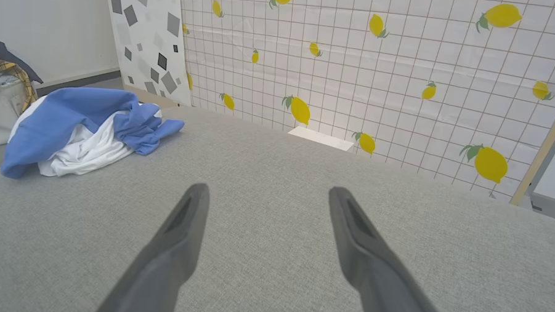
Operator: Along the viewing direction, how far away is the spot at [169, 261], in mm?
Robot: The depth is 81 mm.
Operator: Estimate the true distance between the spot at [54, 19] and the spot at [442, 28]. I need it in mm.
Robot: 1866 mm
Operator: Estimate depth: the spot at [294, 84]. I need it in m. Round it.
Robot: The depth is 1.08 m.
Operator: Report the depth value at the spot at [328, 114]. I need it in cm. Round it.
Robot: Around 105 cm.
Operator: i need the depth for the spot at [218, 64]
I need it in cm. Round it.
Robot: The camera is 122 cm from the spot at [218, 64].
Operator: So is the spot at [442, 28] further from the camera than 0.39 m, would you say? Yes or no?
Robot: yes
